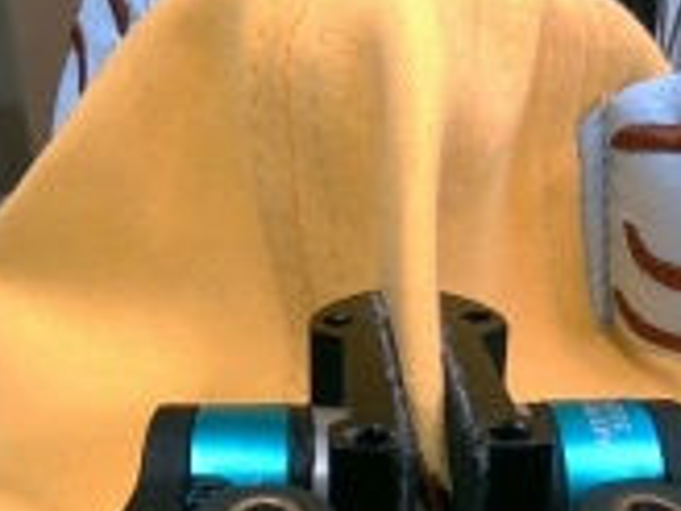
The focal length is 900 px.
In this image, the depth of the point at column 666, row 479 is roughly 8 centimetres.
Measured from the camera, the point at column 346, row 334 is 11 centimetres away.
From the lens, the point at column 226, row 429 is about 9 centimetres away.
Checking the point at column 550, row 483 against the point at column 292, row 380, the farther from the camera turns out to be the point at column 292, row 380.
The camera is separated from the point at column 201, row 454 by 9 centimetres.
